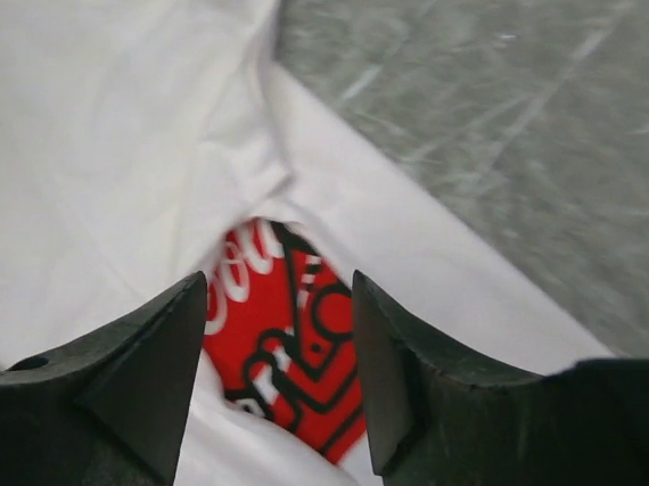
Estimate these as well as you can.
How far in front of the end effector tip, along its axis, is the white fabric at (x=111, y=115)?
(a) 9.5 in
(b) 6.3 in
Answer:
(b) 6.3 in
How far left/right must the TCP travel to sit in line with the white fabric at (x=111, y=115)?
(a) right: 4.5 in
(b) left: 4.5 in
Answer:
(b) left: 4.5 in
